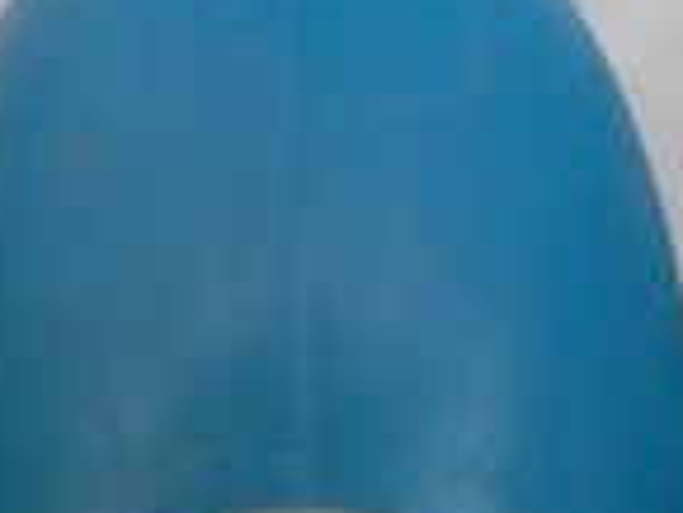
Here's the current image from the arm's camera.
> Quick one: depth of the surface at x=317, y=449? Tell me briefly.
The surface at x=317, y=449 has a depth from the camera of 65 mm.
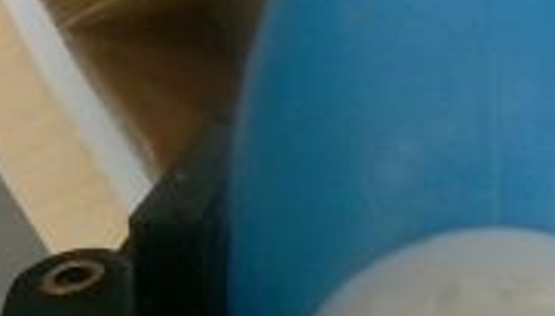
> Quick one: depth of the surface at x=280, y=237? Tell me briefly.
The surface at x=280, y=237 has a depth from the camera of 73 mm.
